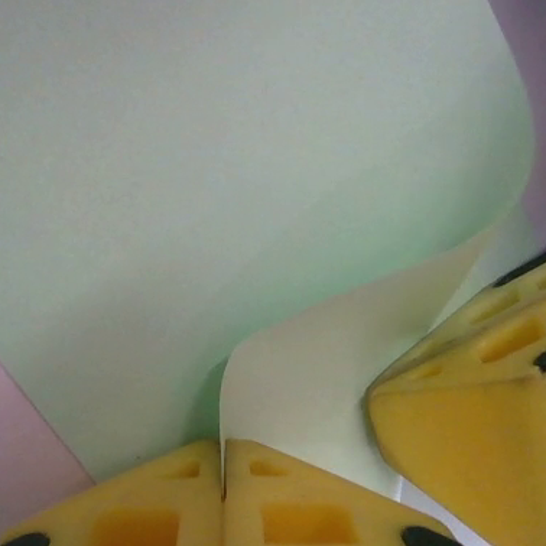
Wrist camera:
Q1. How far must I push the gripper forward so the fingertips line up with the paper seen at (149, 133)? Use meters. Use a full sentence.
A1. Depth-wise, along the approach, the paper seen at (149, 133) lies in front of the fingers by 0.016 m.

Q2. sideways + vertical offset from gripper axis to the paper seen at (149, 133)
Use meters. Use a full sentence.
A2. To line the gripper up with the paper seen at (149, 133), it should move 0.012 m left and 0.052 m up.

